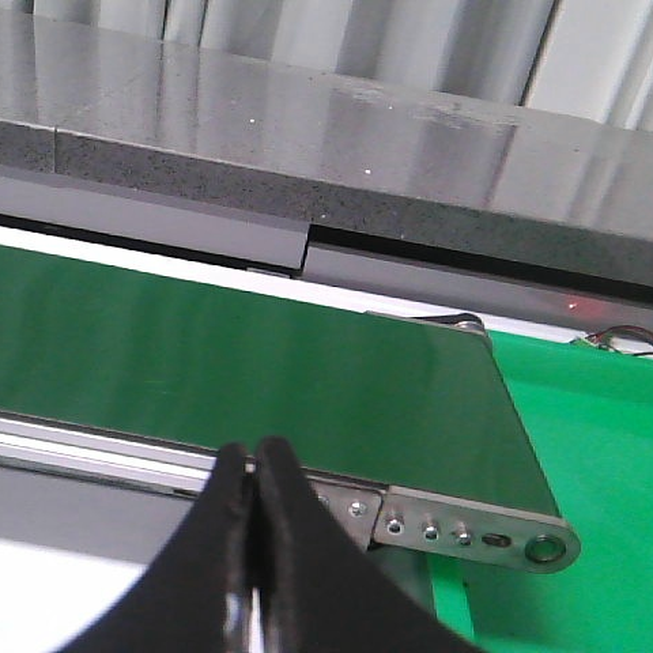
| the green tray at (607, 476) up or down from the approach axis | down |
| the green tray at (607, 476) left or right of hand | right |
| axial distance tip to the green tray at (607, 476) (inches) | 10.4 |
